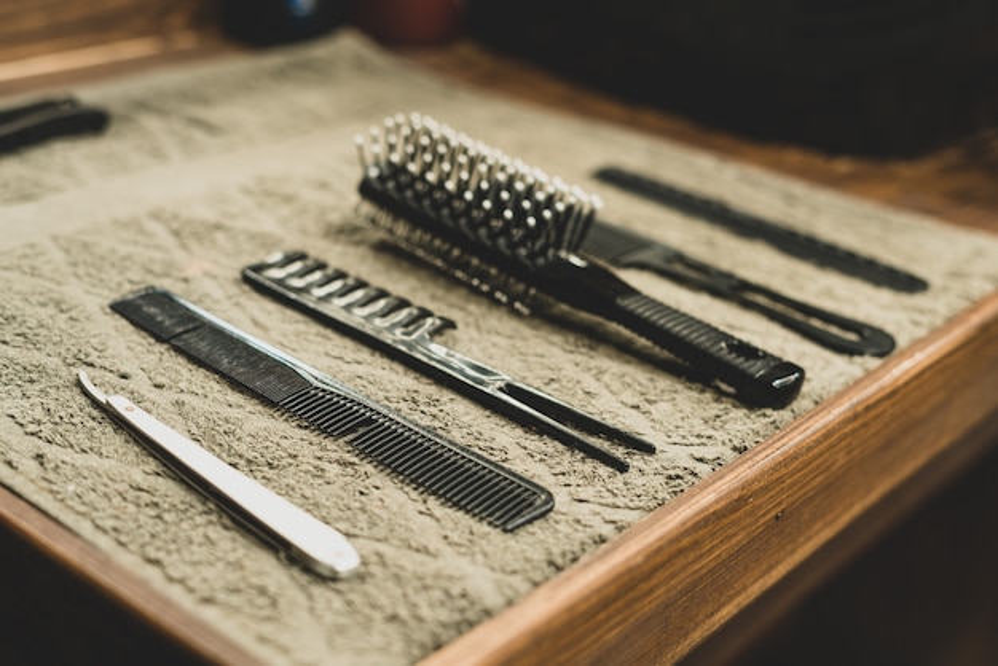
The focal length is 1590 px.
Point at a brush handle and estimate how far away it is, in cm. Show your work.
Position in the image: (676, 332)
Edge pixels: (549, 268), (794, 395)
Size in the image = √((794 − 549)² + (395 − 268)²) = 276 px
Real size ≈ 9.3 cm
Distance = focal length × real size ÷ size in the image = 1590 × 9.3 ÷ 276 = 53.6 cm
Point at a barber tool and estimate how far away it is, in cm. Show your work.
Position in the image: (533, 247)
Edge pixels: (357, 142), (791, 397)
Size in the image = √((791 − 357)² + (397 − 142)²) = 503 px
Real size ≈ 17.9 cm
Distance = focal length × real size ÷ size in the image = 1590 × 17.9 ÷ 503 = 56.6 cm
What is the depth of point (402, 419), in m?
0.497
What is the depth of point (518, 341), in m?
0.554
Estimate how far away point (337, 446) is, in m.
0.487
